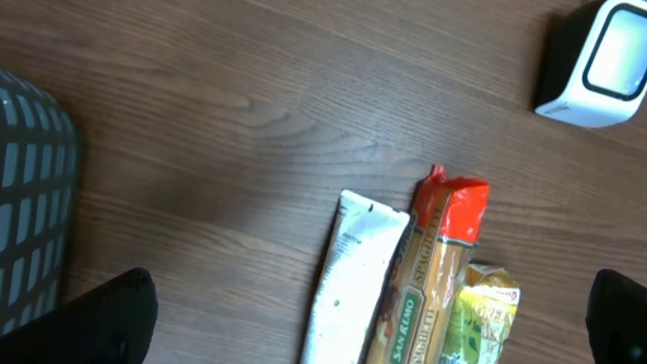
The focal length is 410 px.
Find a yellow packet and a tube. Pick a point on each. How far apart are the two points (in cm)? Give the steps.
Yellow packet: at (485, 305), depth ≈ 41.3 cm
Tube: at (370, 223), depth ≈ 37.9 cm
Offset in the image plane ≈ 14.6 cm
Depth offset = 41.3 − 37.9 = 3.4 cm
Distance = √(offset in the image plane² + depth offset²) = √(14.6² + 3.4²) = 15.0 cm
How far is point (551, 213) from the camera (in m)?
0.466
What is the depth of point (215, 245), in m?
0.383
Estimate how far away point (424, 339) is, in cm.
36.6
